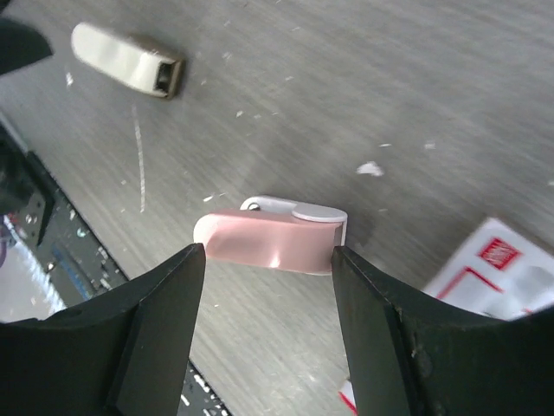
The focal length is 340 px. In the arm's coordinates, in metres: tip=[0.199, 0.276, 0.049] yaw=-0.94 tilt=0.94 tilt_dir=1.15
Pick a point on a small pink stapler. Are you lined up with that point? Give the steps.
Small pink stapler: at (273, 238)
Going straight down, the gripper lands at: (267, 252)
Offset right in the picture ≈ 0.003 m
Offset up in the picture ≈ 0.006 m
Picture right, in the arm's axes = (cos(yaw), sin(yaw)) = (cos(-0.94), sin(-0.94)) = (0.590, -0.808)
Picture up, in the arm's axes = (-sin(yaw), cos(yaw)) = (0.808, 0.590)
Move = offset right × picture right + offset up × picture up = 0.003 × (0.590, -0.808) + 0.006 × (0.808, 0.590) = (0.007, 0.001) m
Target = tip + move = (0.199, 0.276) + (0.007, 0.001) = (0.206, 0.277) m
Distance to move = √(0.007² + 0.001²) = 0.007 m
Lined up (within 0.02 m)? 0.007 < 0.02, so yes
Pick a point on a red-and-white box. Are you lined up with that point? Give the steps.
Red-and-white box: at (494, 260)
Going straight down, the gripper lands at: (267, 252)
Offset right in the picture ≈ 0.083 m
Offset up in the picture ≈ 0.002 m
Picture right, in the arm's axes = (cos(yaw), sin(yaw)) = (cos(-0.94), sin(-0.94)) = (0.590, -0.808)
Picture up, in the arm's axes = (-sin(yaw), cos(yaw)) = (0.808, 0.590)
Move = offset right × picture right + offset up × picture up = 0.083 × (0.590, -0.808) + 0.002 × (0.808, 0.590) = (0.051, -0.066) m
Target = tip + move = (0.199, 0.276) + (0.051, -0.066) = (0.250, 0.210) m
Distance to move = √(0.051² + (-0.066)²) = 0.083 m
Lined up (within 0.02 m)? 0.083 ≥ 0.02, so no
